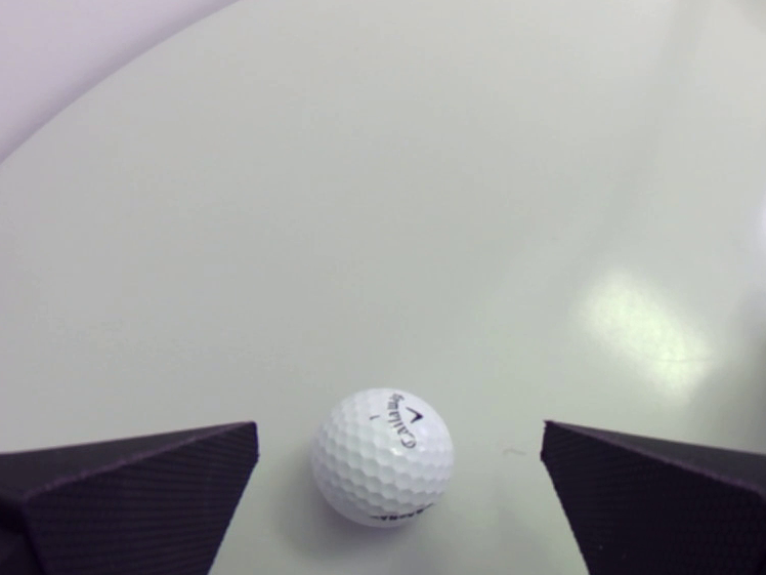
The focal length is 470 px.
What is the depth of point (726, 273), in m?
0.185
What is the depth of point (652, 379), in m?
0.166
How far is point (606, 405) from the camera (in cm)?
16.3
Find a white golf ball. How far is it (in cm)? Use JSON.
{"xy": [381, 457], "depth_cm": 12.1}
